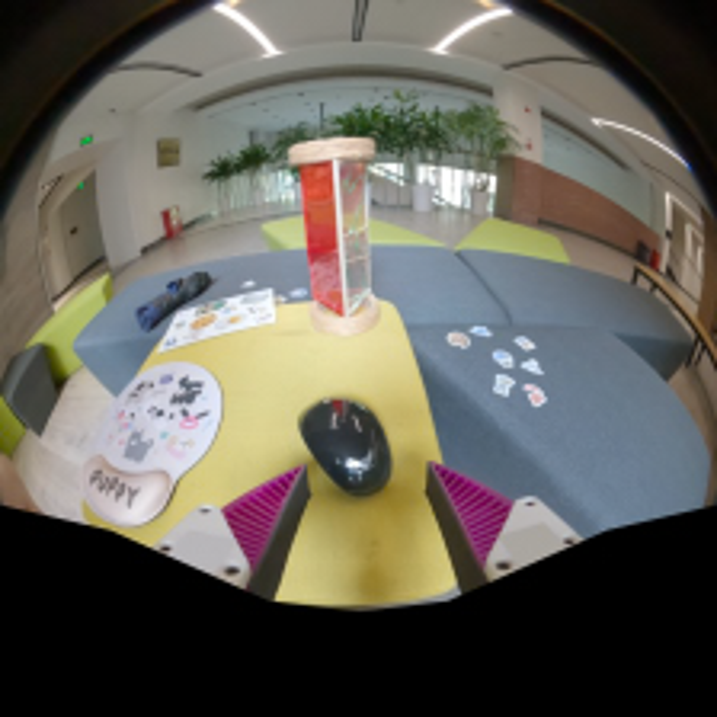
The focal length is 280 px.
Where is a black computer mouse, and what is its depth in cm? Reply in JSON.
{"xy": [347, 443], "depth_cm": 19.6}
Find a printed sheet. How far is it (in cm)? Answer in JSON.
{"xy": [155, 424], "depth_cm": 24.9}
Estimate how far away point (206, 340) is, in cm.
38.1
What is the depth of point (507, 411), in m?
0.318
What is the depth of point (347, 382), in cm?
30.6
